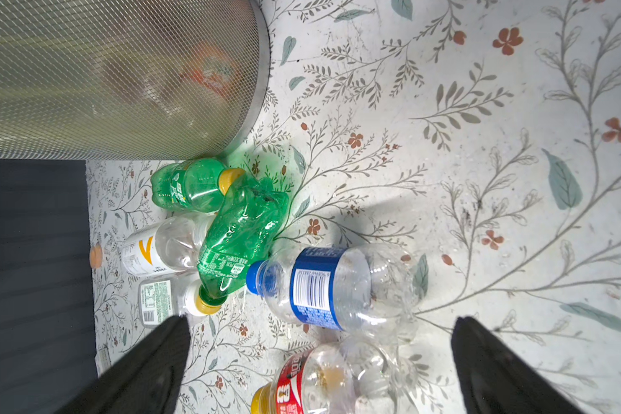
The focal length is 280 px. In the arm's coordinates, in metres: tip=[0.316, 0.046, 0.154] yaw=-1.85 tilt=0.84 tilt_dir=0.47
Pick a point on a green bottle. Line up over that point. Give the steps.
Green bottle: pixel (191, 185)
Spot straight below the gripper: (436, 261)
Error right in the picture ≈ -0.244 m
Error up in the picture ≈ 0.060 m
Picture right, in the arm's axes = (cos(yaw), sin(yaw)) = (cos(-1.85), sin(-1.85)) = (-0.276, -0.961)
Picture up, in the arm's axes = (-sin(yaw), cos(yaw)) = (0.961, -0.276)
Move = error right × picture right + error up × picture up = -0.244 × (-0.276, -0.961) + 0.060 × (0.961, -0.276) = (0.125, 0.218) m
Target = tip + move = (0.316, 0.046) + (0.125, 0.218) = (0.441, 0.264) m
Distance to move = √(0.125² + 0.218²) = 0.251 m
Lined up already (within 0.02 m)? 0.251 ≥ 0.02, so no
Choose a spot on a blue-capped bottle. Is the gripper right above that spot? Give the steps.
Blue-capped bottle: pixel (348, 289)
Spot straight below the gripper: (436, 261)
Error right in the picture ≈ -0.045 m
Error up in the picture ≈ -0.015 m
Picture right, in the arm's axes = (cos(yaw), sin(yaw)) = (cos(-1.85), sin(-1.85)) = (-0.276, -0.961)
Picture up, in the arm's axes = (-sin(yaw), cos(yaw)) = (0.961, -0.276)
Move = error right × picture right + error up × picture up = -0.045 × (-0.276, -0.961) + (-0.015) × (0.961, -0.276) = (-0.002, 0.047) m
Target = tip + move = (0.316, 0.046) + (-0.002, 0.047) = (0.314, 0.093) m
Distance to move = √((-0.002)² + 0.047²) = 0.047 m
Lined up (within 0.02 m)? 0.047 ≥ 0.02, so no
